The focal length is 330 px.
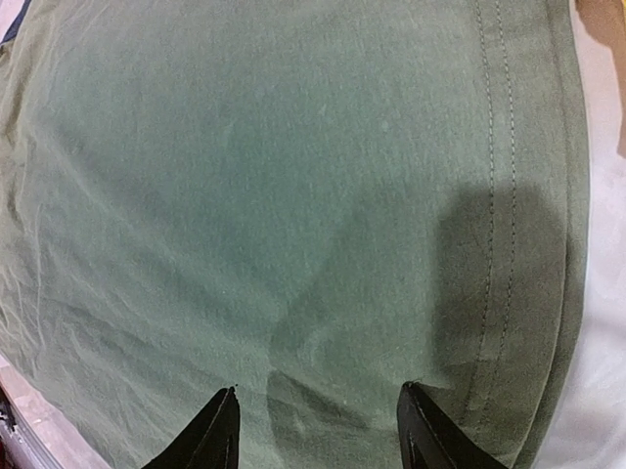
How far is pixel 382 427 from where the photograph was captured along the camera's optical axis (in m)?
0.098

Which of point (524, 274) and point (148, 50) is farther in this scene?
point (148, 50)

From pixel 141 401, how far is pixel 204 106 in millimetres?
153

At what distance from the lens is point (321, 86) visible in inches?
3.95

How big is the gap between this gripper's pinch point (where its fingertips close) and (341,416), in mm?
17

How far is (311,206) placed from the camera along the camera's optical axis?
104 mm

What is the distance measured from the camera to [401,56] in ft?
0.295

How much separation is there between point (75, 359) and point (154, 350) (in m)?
0.102

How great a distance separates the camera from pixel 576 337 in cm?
7.4

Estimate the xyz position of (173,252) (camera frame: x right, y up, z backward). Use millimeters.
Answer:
(-58, -8, -129)

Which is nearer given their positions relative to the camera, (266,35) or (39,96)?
(266,35)

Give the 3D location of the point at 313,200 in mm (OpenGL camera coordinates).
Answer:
(0, 10, -104)

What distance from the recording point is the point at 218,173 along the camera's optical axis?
0.118 metres

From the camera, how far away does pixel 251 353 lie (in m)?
0.116

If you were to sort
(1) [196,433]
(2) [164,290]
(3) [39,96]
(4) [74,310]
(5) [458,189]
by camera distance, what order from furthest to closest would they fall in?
(3) [39,96]
(4) [74,310]
(2) [164,290]
(5) [458,189]
(1) [196,433]

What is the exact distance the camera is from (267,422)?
0.116 metres

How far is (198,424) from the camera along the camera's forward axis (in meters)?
0.070

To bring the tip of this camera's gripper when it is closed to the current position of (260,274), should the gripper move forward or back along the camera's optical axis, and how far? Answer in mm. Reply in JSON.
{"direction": "forward", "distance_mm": 19}

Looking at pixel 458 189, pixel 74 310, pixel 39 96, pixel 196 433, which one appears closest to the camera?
pixel 196 433

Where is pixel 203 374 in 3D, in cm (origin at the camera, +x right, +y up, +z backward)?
(-4.7, -6.0, -12.7)

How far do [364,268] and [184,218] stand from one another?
0.073 metres

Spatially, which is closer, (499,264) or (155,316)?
(499,264)

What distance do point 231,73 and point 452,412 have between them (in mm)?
141

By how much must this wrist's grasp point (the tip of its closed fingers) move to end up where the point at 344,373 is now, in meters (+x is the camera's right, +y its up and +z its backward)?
(0.009, 0.007, -0.010)

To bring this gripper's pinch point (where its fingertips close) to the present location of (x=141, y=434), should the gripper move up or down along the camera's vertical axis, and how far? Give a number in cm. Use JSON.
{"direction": "down", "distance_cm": 6.6}

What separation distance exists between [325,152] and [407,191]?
2.8cm
